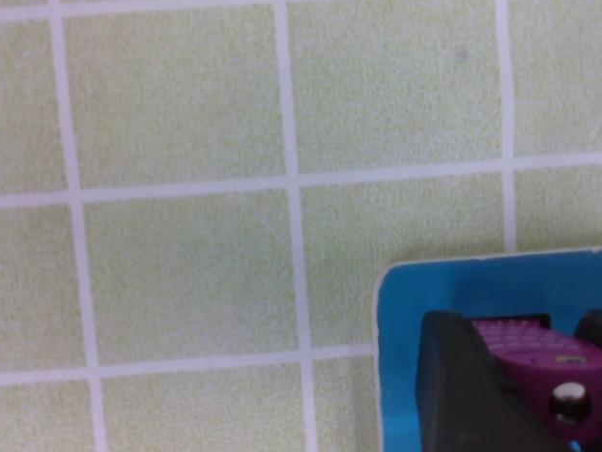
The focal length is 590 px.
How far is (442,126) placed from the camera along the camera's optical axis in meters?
0.128

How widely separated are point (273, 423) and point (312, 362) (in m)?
0.016

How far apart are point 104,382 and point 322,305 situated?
0.167ft

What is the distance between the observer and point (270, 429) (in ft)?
0.427

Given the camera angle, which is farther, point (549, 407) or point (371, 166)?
point (371, 166)

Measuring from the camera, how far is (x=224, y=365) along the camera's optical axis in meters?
0.130

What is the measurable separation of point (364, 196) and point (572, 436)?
6.0 centimetres

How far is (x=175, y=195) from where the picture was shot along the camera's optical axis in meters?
0.129

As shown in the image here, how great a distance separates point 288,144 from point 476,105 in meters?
0.041

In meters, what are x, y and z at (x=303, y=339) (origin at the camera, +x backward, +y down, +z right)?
(-0.130, 0.025, 0.001)

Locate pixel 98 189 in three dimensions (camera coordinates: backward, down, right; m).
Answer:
(-0.129, -0.008, -0.044)

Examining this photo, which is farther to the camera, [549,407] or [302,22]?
[302,22]

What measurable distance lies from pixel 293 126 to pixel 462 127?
0.037 metres

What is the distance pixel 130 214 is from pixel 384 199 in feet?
0.182

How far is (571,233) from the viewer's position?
0.422ft

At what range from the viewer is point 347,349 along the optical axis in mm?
130

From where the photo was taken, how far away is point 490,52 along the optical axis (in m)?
0.127

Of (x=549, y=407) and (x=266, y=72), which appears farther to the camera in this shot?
(x=266, y=72)

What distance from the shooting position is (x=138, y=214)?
0.129 m

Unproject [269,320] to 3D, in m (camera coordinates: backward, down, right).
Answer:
(-0.129, 0.021, -0.007)

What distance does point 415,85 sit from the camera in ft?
0.418
